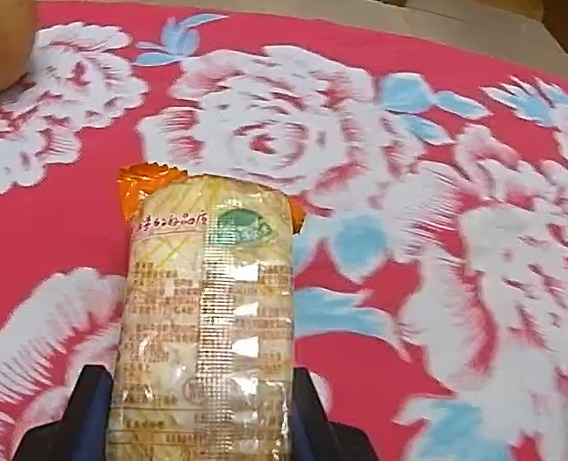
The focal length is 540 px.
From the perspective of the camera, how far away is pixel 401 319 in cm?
18.9

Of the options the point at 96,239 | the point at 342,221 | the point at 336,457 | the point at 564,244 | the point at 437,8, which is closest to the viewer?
the point at 336,457

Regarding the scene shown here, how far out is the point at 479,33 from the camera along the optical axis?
176.9 centimetres

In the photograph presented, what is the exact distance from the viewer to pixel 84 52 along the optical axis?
0.819ft

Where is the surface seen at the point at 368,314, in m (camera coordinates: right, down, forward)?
(0.030, 0.029, 0.186)

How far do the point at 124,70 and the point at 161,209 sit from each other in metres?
0.145

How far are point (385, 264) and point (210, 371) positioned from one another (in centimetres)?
11.1

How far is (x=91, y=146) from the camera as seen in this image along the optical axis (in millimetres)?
208

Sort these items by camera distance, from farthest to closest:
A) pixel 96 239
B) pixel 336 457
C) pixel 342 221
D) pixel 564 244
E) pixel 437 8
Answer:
pixel 437 8, pixel 564 244, pixel 342 221, pixel 96 239, pixel 336 457

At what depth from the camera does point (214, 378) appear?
0.107m

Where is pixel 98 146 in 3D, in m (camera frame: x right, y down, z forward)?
(-0.075, -0.035, 0.209)

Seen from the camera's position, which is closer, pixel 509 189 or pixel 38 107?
pixel 38 107

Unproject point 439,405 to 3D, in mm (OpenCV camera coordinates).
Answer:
(53, 57, 169)

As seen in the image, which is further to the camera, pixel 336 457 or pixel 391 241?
pixel 391 241

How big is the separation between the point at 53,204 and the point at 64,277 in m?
0.034

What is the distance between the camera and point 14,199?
18.1 centimetres

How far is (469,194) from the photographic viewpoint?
245 mm

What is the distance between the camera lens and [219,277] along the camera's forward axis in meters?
0.119

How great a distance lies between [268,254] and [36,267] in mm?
88

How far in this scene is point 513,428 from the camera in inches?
6.67

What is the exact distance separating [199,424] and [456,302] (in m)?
0.129

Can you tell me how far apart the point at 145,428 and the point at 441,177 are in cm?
18.9

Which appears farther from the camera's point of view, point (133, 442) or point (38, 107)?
point (38, 107)
